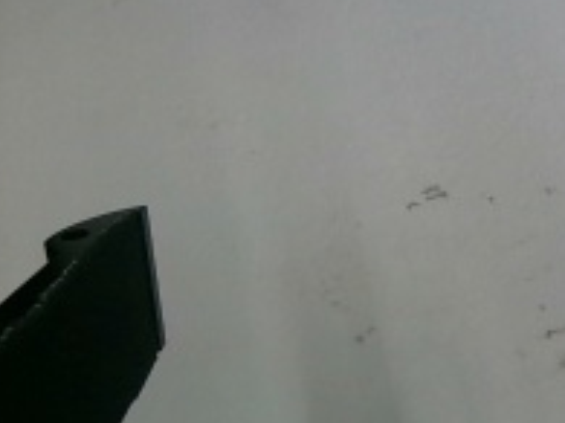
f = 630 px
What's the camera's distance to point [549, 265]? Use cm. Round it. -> 21
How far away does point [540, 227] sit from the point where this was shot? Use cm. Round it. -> 22
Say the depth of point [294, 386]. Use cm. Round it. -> 21
